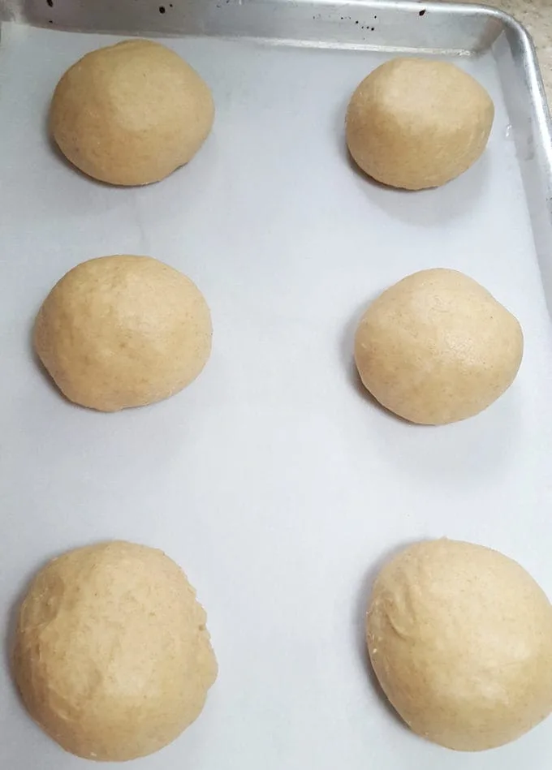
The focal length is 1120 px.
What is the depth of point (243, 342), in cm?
56.0
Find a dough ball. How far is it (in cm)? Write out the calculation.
Location: (113, 651)
Edges: (103, 544), (122, 759)
Size in pixels = sqrt((122 - 103)^2 + (759 - 544)^2) = 216 px
Real size ≈ 9.0 cm
Depth = focal length * real size / size in pixels = 1120 * 9.0 / 216 = 46.7 cm
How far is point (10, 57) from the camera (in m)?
0.61
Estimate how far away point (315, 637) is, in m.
0.50
